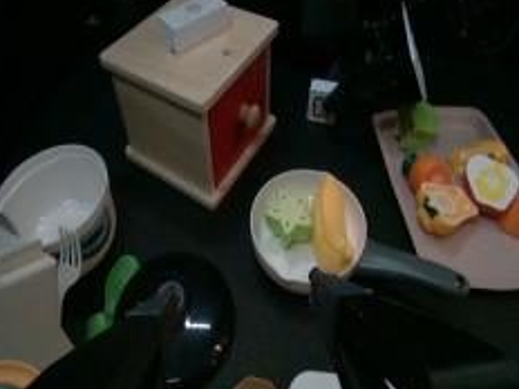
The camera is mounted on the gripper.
How far back from the lens is the white block near (184, 27)? about 374 mm
How big is the white block near (184, 27) along its longest side? about 76 mm
